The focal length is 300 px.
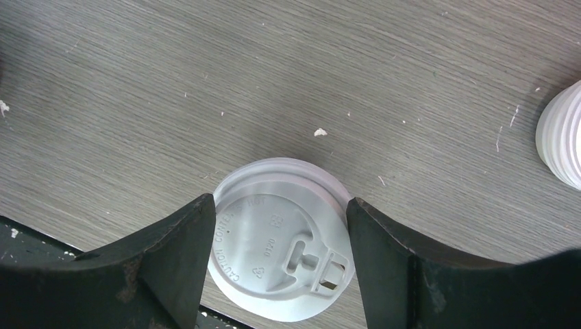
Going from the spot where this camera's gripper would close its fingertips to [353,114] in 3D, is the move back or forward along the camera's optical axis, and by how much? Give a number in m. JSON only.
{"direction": "forward", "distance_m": 0.092}

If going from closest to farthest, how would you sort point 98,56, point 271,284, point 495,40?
point 271,284, point 495,40, point 98,56

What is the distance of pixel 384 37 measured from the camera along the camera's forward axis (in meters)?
0.23

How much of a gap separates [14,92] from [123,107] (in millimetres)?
100

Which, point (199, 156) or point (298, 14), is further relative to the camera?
point (199, 156)

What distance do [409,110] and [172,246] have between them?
0.690 ft

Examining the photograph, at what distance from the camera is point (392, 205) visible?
250mm

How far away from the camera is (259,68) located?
240mm

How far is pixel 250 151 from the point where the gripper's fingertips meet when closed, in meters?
0.11

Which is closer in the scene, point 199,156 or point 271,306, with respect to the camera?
point 271,306

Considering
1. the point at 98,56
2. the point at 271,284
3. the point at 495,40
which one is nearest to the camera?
the point at 271,284

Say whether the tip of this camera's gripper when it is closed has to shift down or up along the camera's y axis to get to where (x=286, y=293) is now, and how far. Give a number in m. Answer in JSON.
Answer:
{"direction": "down", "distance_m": 0.048}

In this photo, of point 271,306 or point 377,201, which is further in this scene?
point 377,201

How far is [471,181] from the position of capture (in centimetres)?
24.3

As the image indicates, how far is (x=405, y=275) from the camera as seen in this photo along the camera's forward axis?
0.08 metres

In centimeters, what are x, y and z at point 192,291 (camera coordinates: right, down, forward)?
(-3.6, 4.7, 11.3)

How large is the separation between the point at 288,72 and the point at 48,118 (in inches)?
8.46

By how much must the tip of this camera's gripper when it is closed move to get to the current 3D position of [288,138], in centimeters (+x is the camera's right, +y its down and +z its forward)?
(0.4, -4.3, 9.8)

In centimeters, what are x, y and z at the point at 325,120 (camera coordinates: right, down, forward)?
(3.2, -3.9, 24.3)

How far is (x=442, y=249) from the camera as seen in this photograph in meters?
0.08

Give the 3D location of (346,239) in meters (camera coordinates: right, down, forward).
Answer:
(0.030, 0.036, 0.148)

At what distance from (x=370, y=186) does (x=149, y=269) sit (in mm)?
203

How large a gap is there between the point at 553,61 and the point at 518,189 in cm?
10.2

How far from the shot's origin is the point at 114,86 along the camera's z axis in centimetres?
25.0

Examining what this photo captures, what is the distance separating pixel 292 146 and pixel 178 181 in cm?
10.5

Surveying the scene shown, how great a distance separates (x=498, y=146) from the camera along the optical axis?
23.7 centimetres

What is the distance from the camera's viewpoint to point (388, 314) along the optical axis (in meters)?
0.09
